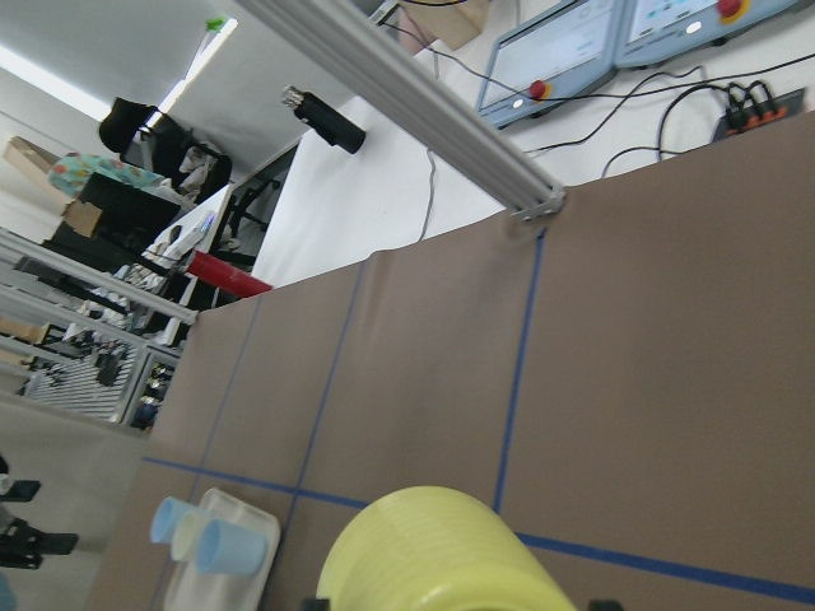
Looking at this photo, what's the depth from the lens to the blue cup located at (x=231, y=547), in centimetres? around 84.5 centimetres
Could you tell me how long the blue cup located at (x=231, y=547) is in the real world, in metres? around 0.100 metres
